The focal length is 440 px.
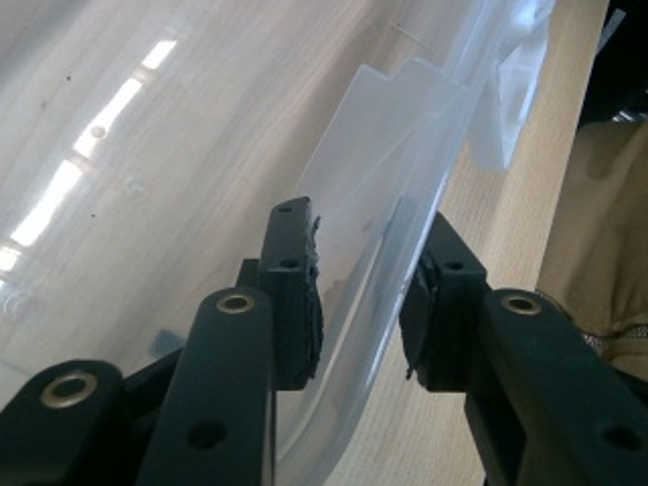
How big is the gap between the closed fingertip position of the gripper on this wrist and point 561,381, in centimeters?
6.1

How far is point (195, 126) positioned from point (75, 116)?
0.04 meters

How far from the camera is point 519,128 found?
155 millimetres

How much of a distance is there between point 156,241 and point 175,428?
122 mm

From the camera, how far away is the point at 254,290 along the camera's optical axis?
79 mm

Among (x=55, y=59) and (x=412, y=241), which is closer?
(x=412, y=241)

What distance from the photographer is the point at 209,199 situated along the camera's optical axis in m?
0.17

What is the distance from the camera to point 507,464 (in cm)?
6.6

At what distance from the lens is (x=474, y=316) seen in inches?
3.21

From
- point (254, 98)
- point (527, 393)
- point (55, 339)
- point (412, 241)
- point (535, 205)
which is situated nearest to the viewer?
point (527, 393)

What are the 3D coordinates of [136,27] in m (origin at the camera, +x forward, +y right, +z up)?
(0.185, -0.080, 0.092)

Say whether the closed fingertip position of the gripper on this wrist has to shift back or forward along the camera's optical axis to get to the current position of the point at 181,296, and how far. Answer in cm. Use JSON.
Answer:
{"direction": "forward", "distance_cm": 4.5}

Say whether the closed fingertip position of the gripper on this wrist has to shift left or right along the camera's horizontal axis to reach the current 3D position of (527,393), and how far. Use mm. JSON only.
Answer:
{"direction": "right", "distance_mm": 18}

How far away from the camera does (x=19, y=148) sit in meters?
0.16

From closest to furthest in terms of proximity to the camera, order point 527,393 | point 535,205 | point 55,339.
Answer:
point 527,393 → point 55,339 → point 535,205

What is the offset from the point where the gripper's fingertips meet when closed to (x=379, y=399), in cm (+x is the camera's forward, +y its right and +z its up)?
(5.5, 1.3, -5.3)

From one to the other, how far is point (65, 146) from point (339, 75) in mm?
121

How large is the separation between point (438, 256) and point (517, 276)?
0.440ft

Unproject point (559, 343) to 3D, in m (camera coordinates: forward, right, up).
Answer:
(0.065, 0.035, -0.015)

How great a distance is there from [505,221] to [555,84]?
0.10m

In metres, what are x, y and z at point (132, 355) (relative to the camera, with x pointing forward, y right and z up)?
(0.149, -0.065, -0.038)

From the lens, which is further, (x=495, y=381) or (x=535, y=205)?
(x=535, y=205)

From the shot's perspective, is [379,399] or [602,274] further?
[602,274]

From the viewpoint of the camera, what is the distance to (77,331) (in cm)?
14.7

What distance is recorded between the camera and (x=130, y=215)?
0.532ft

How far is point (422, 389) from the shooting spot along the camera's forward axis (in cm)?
17.3

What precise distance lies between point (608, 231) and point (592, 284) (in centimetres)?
4.5
